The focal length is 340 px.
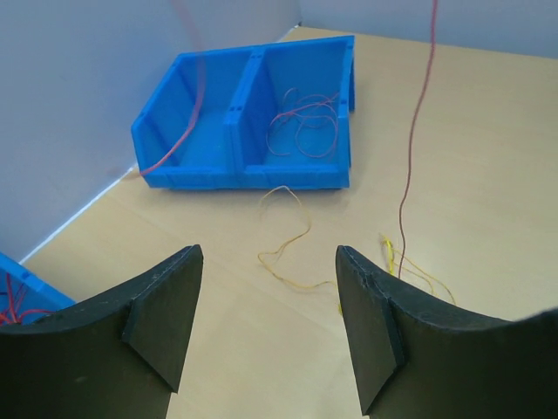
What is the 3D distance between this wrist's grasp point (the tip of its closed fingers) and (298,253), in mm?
291

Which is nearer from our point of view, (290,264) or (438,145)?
(290,264)

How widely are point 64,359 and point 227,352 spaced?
0.346m

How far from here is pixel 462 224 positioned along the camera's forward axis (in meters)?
0.418

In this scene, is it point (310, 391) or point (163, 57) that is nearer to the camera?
point (310, 391)

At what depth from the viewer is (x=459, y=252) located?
39.8cm

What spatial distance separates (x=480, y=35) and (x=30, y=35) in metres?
0.730

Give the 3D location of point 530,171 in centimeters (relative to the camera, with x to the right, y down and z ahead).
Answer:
(33.0, -5.7, 44.7)

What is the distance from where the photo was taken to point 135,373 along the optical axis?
83mm

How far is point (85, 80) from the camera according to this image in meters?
0.499

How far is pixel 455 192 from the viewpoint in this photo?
44.9cm

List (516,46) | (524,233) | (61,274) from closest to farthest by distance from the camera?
(524,233) → (61,274) → (516,46)

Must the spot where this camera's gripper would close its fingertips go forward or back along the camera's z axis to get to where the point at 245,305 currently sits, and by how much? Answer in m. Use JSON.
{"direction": "forward", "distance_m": 0.257}

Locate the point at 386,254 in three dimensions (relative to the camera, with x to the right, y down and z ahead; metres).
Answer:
(0.128, 0.049, 0.413)

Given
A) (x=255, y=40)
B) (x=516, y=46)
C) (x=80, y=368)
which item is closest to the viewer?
(x=80, y=368)

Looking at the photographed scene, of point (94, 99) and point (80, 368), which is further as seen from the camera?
point (94, 99)

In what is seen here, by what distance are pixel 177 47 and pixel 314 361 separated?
55.6cm

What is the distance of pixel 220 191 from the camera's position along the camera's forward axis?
1.740ft

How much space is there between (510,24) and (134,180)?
715 millimetres

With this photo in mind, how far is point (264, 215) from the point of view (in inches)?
19.13

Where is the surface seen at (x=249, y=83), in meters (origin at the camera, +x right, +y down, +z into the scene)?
(-0.046, -0.192, 0.499)

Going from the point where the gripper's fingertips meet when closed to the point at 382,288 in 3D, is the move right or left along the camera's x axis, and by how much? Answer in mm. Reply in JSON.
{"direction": "right", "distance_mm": 33}

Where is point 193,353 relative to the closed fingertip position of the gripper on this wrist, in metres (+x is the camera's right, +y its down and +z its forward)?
(-0.094, 0.140, 0.234)

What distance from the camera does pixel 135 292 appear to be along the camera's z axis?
0.091 meters

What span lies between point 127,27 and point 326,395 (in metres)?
0.573

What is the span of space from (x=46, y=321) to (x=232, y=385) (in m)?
0.324

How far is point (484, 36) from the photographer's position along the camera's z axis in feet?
2.073
